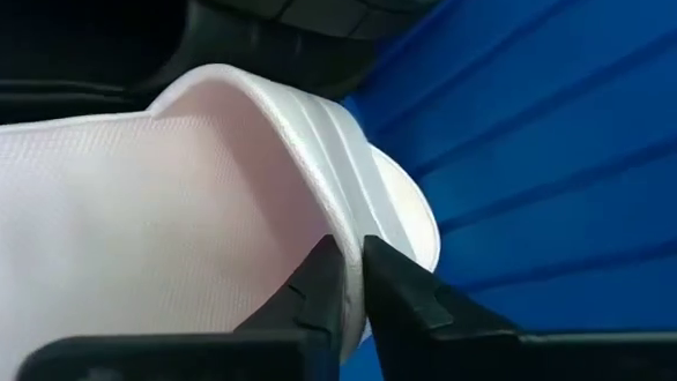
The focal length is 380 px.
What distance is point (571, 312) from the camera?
0.16 meters

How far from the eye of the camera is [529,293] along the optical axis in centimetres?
16.7

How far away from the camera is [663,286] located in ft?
0.44

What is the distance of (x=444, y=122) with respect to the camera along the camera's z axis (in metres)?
0.18

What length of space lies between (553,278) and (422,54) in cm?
11.8

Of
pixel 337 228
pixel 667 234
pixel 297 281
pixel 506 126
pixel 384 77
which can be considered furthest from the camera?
pixel 384 77

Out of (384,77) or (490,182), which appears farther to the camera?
(384,77)

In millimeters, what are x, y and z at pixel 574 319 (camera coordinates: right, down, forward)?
(96, 52, 156)

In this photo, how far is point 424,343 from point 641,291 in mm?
122

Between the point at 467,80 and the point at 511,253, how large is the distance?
81 mm

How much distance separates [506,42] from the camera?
0.16m

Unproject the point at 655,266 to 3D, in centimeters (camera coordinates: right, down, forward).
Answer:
(11.1, 2.7, 13.6)

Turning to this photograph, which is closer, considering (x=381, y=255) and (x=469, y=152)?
(x=381, y=255)

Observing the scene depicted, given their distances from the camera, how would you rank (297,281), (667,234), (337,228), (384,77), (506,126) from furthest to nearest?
(384,77), (506,126), (667,234), (337,228), (297,281)

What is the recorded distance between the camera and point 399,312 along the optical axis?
0.07m

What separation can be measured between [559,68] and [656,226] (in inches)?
2.60

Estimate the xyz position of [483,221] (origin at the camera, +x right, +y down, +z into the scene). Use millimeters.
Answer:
(67, 14, 177)

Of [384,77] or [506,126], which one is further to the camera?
[384,77]

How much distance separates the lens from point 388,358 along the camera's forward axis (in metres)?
0.08

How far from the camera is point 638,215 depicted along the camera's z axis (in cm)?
13.7

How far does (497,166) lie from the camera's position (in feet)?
0.56

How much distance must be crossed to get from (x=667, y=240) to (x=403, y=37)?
0.453ft

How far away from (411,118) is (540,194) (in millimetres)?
71
